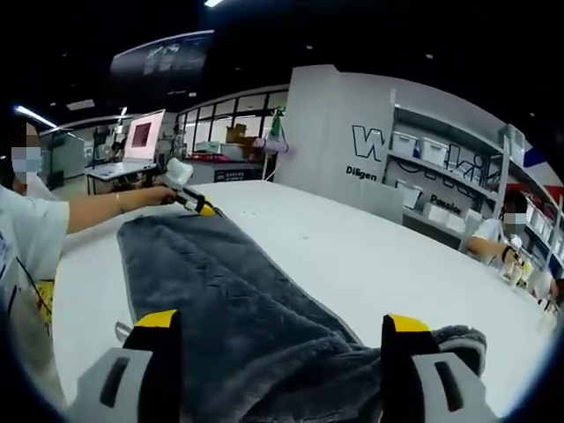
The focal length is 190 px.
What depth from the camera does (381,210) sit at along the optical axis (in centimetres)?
137.6

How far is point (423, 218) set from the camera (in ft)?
5.170

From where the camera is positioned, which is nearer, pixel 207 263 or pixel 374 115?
pixel 207 263

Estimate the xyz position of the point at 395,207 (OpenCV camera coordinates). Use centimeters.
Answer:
(94.5, -14.6, 135.4)

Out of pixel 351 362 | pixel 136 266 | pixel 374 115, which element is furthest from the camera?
pixel 374 115

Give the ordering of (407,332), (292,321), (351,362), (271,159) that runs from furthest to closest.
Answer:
(271,159)
(292,321)
(351,362)
(407,332)

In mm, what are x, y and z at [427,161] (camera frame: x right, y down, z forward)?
(1468, -642, 1374)

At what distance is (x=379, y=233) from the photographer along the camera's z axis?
2.064ft

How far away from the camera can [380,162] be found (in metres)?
2.135

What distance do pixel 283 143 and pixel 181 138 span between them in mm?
2784

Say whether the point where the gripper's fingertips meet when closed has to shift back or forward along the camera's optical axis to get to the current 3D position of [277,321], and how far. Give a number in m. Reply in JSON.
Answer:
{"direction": "forward", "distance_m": 0.068}

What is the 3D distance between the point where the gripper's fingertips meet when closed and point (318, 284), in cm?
21.2

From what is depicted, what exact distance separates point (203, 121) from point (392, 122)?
5.255 m

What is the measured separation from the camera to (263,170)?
280.0 cm

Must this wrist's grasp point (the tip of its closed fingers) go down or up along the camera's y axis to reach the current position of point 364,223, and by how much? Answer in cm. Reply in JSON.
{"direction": "up", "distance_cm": 6.2}

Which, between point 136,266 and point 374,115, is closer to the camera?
point 136,266

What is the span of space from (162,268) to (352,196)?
253.7 centimetres

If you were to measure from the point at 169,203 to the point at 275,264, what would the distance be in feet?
1.144

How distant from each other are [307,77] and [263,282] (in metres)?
3.336

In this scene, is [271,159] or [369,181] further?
[271,159]

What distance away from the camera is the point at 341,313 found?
0.260 metres

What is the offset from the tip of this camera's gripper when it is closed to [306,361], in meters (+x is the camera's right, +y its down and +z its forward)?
(0.010, 0.072, 0.010)

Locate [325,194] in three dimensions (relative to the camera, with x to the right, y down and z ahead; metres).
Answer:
(0.632, -0.453, 2.674)

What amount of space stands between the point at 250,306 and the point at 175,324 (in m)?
0.145

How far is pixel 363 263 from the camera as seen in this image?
1.366 feet

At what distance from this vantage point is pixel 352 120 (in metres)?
2.197

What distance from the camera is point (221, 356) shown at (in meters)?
0.155
